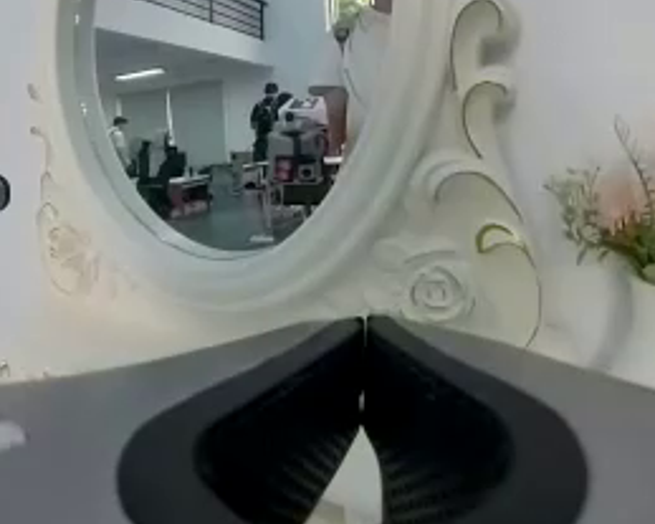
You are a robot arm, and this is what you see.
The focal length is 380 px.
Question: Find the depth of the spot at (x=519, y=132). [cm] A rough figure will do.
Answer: 27 cm.

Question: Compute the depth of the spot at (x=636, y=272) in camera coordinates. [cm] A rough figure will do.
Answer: 24 cm.

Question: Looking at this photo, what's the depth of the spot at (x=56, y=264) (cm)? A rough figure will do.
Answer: 54 cm.

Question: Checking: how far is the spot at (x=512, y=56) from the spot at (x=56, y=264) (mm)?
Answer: 646 mm.

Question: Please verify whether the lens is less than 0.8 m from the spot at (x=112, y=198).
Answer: Yes.

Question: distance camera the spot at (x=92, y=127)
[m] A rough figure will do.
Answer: 0.47 m.

